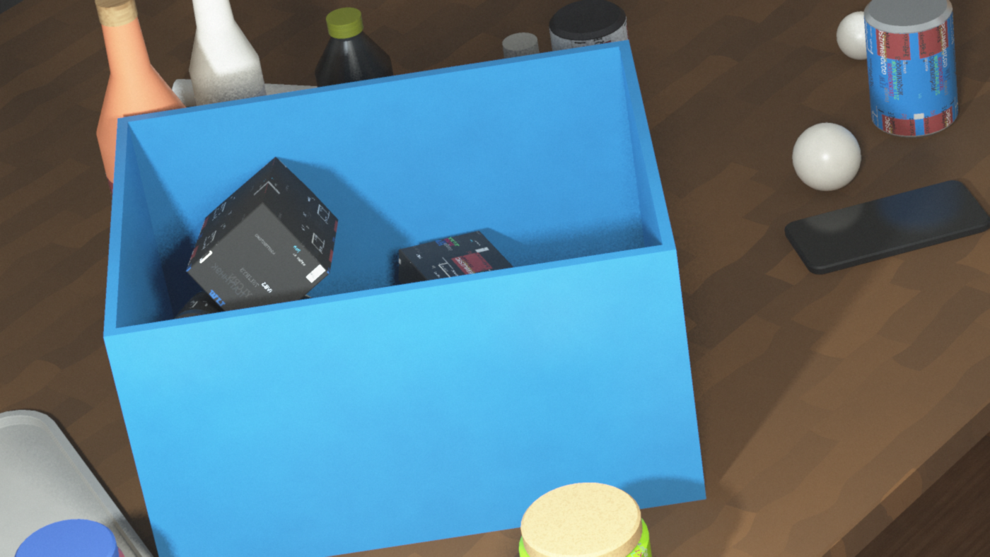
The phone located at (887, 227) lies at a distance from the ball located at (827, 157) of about 0.08 m.
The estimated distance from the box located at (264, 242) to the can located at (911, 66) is 0.63 m.
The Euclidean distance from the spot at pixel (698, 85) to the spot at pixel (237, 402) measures 0.72 m.
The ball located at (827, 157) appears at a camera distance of 2.48 m.
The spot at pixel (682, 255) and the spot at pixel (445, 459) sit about 0.39 m from each other.
